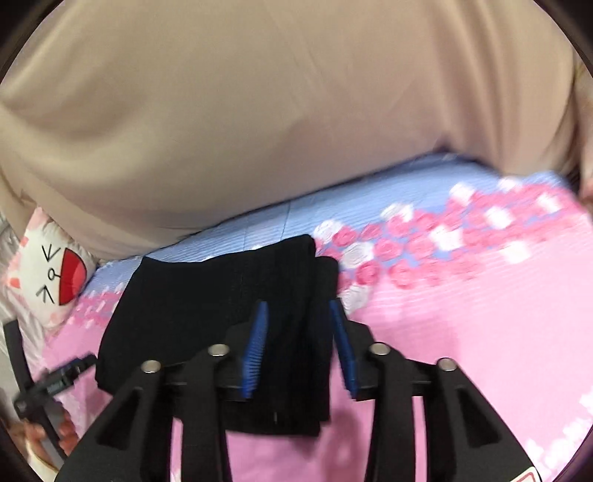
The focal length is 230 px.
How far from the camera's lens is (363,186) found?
1.095 feet

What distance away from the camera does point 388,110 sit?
0.218 metres

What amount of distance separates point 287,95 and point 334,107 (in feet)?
0.171

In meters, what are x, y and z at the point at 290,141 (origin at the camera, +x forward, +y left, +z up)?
(0.241, 0.008, 0.121)

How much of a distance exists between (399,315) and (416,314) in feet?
0.051

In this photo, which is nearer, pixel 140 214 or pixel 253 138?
pixel 253 138

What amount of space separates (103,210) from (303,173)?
0.396 meters

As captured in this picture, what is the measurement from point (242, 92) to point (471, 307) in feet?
0.981

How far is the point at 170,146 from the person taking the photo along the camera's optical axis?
0.722 feet

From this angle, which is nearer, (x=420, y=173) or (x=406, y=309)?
(x=406, y=309)

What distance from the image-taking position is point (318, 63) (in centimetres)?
17.2

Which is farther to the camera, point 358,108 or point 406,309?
point 358,108

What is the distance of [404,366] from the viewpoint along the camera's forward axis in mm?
66

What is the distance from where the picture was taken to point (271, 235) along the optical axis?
340 millimetres

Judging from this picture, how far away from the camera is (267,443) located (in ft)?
0.436

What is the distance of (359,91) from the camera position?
198mm

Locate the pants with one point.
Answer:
(208, 312)

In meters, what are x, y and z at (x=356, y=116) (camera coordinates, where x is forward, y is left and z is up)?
(0.223, -0.066, 0.149)
